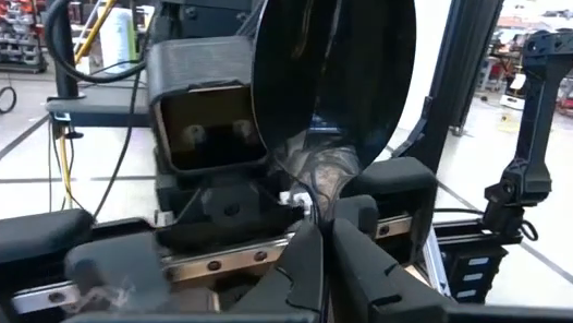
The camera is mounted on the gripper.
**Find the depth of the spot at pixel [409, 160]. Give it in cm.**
about 17.1 centimeters

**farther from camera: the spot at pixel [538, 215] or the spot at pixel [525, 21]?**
the spot at pixel [525, 21]

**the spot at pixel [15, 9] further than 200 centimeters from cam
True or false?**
true

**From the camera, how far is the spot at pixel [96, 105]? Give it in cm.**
about 91.5 centimeters

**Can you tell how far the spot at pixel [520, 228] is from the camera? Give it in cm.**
about 72.1 centimeters

